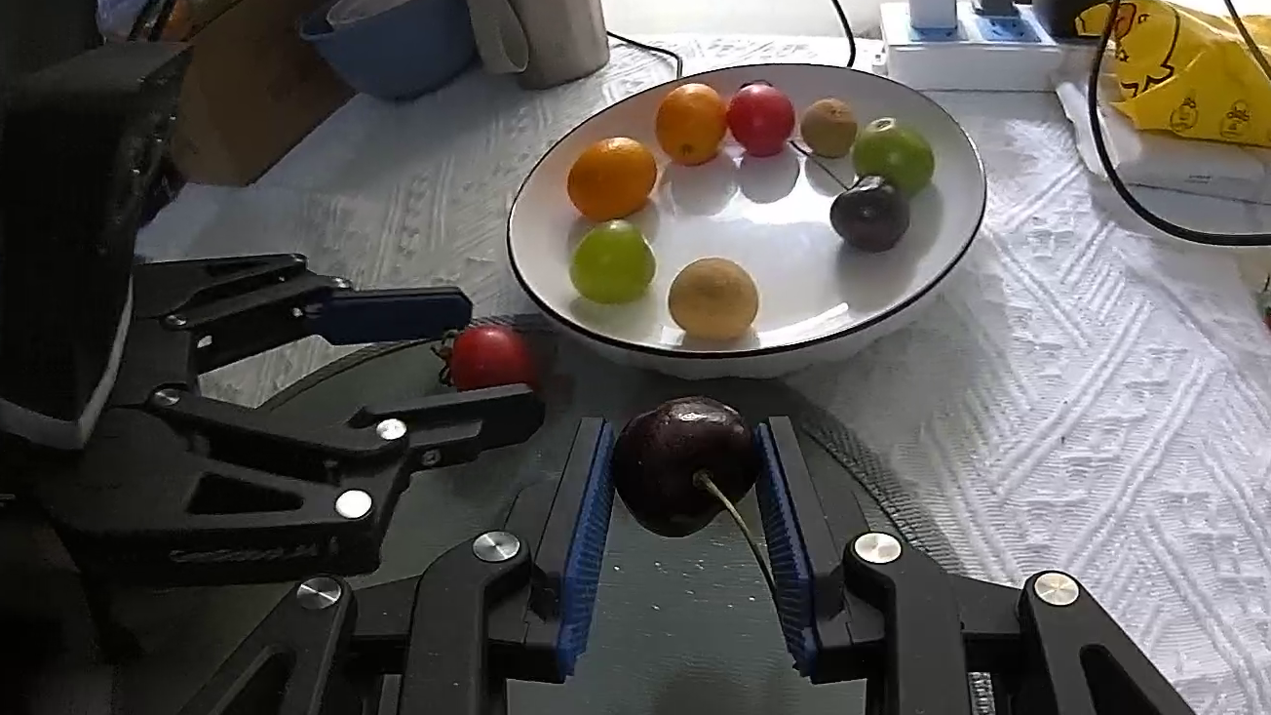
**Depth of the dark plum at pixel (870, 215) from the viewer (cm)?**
19.2 centimeters

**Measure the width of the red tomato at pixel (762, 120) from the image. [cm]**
3.0 centimeters

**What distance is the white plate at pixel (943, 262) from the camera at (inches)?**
6.5 inches

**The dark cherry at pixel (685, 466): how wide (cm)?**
2.9 centimeters

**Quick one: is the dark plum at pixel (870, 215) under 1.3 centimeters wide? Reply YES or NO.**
NO

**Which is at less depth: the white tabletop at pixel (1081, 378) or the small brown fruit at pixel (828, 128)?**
the white tabletop

